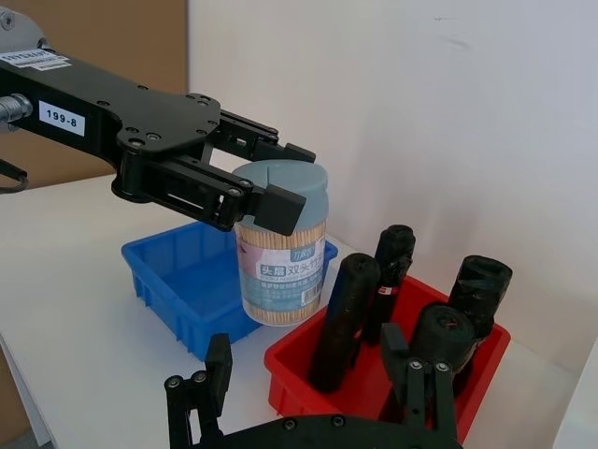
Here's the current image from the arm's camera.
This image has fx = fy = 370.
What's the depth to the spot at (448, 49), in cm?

46.9

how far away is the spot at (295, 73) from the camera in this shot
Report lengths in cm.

64.2

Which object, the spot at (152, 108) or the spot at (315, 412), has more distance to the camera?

spot at (315, 412)

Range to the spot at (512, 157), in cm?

45.5

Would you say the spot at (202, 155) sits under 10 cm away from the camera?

no

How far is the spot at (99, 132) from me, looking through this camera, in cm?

16.1

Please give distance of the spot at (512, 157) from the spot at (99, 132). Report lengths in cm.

46.3

